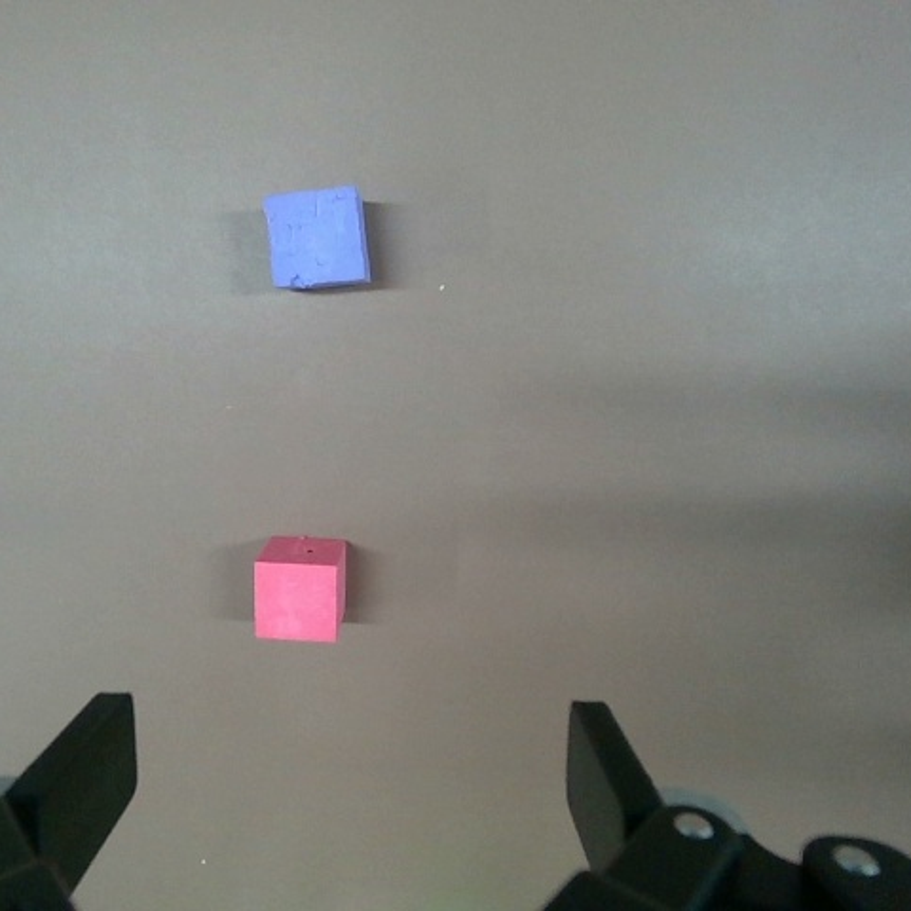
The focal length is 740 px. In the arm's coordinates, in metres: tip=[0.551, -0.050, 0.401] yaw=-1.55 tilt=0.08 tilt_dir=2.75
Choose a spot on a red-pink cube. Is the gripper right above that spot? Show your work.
Red-pink cube: at (298, 570)
Where the gripper would land: (402, 459)
Error right in the picture: about -0.074 m
Error up in the picture: about -0.070 m
Picture right, in the arm's axes = (cos(yaw), sin(yaw)) = (cos(-1.55), sin(-1.55)) = (0.021, -1.000)
Picture up, in the arm's axes = (-sin(yaw), cos(yaw)) = (1.000, 0.021)
Move = error right * picture right + error up * picture up = -0.074 * (0.021, -1.000) + (-0.070) * (1.000, 0.021) = (-0.072, 0.073) m
Target = tip + move = (0.551, -0.050) + (-0.072, 0.073) = (0.479, 0.023) m
Distance to move = sqrt((-0.072)^2 + 0.073^2) = 0.103 m
Lined up (within 0.02 m)? 0.103 >= 0.02, so no
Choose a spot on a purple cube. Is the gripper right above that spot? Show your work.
Purple cube: at (319, 238)
Where the gripper would land: (402, 459)
Error right in the picture: about -0.050 m
Error up in the picture: about 0.156 m
Picture right, in the arm's axes = (cos(yaw), sin(yaw)) = (cos(-1.55), sin(-1.55)) = (0.021, -1.000)
Picture up, in the arm's axes = (-sin(yaw), cos(yaw)) = (1.000, 0.021)
Move = error right * picture right + error up * picture up = -0.050 * (0.021, -1.000) + 0.156 * (1.000, 0.021) = (0.155, 0.053) m
Target = tip + move = (0.551, -0.050) + (0.155, 0.053) = (0.706, 0.003) m
Distance to move = sqrt(0.155^2 + 0.053^2) = 0.164 m
Lined up (within 0.02 m)? 0.164 >= 0.02, so no
